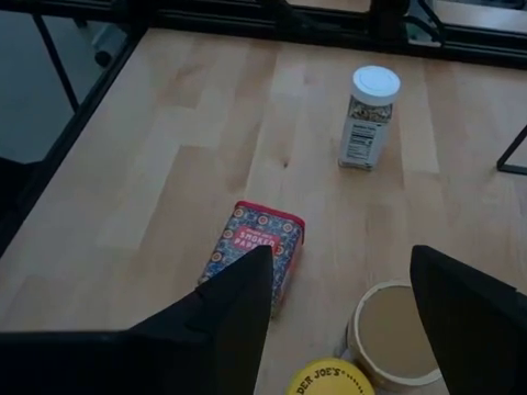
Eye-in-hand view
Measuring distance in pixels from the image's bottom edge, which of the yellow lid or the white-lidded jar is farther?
The white-lidded jar.
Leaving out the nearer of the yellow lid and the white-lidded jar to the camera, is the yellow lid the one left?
No.
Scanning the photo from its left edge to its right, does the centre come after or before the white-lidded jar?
Before.
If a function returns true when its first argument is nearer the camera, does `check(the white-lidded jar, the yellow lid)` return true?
No.
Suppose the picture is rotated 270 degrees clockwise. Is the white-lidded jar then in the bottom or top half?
Top.
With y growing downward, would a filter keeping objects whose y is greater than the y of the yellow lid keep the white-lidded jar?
No.
